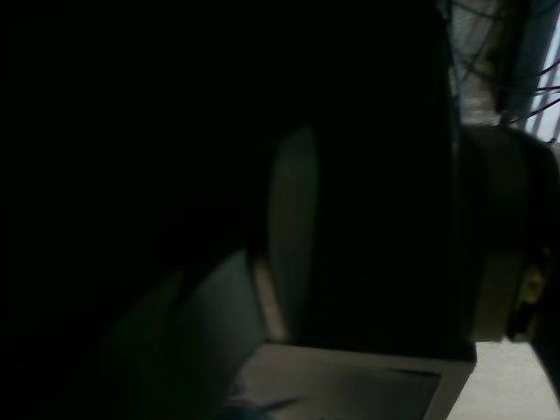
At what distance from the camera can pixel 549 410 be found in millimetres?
1155

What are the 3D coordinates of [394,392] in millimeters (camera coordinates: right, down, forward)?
(63, 100, 272)

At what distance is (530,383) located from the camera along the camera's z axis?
109.1cm

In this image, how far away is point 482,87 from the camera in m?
0.61

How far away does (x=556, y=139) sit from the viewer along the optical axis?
24.67 inches

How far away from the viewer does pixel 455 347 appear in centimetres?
24.0

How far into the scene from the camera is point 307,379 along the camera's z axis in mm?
278

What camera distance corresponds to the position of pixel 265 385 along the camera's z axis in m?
0.29

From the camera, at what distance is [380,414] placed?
292 millimetres

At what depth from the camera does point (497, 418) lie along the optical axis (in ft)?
3.97

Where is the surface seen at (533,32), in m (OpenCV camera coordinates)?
(0.283, -0.201, 0.510)
